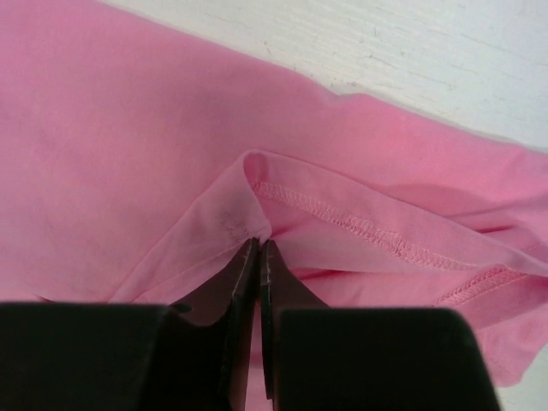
Looking through the camera, pixel (125,169) is about 5.9 inches away.
Going straight from pixel (487,271) to pixel (56,223) covers 8.2 inches.
Pixel (56,223) appears at a camera distance of 6.1 inches.
The distance from pixel (291,202) to pixel (125,169) is 3.0 inches.
Along the camera's viewing axis, pixel (98,148) is 5.8 inches out.
From the viewpoint of this photo, pixel (492,274) is 6.4 inches away.
